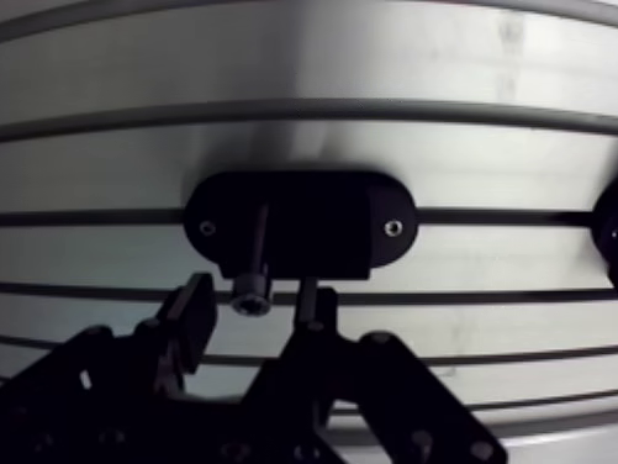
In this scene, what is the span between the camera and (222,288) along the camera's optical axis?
242 mm

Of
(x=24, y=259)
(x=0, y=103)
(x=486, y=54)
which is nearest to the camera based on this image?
(x=486, y=54)

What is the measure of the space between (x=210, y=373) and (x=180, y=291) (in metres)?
0.140

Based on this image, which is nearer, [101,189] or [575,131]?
[575,131]

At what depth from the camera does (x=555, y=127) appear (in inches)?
7.22

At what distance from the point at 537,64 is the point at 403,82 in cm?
5.6

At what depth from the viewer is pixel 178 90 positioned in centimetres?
18.3

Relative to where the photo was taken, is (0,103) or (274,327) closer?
(0,103)

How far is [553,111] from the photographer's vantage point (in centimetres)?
18.3

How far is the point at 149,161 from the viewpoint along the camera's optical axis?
0.203 metres

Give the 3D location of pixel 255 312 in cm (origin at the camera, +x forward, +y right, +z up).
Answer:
(17.4, -2.0, -3.0)

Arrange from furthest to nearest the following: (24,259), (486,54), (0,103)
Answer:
(24,259) → (0,103) → (486,54)

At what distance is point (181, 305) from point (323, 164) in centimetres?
8.7

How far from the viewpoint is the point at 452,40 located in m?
0.165

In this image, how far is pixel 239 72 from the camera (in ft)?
0.586

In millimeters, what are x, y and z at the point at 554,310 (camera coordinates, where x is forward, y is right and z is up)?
(238, 138, -44)

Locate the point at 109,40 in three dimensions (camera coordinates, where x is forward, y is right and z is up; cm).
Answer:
(17.2, -8.4, 7.9)

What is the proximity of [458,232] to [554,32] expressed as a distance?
102 mm

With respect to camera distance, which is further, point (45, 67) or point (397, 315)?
point (397, 315)

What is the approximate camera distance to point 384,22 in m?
0.164

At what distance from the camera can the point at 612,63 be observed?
161 millimetres

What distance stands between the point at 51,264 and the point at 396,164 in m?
0.195
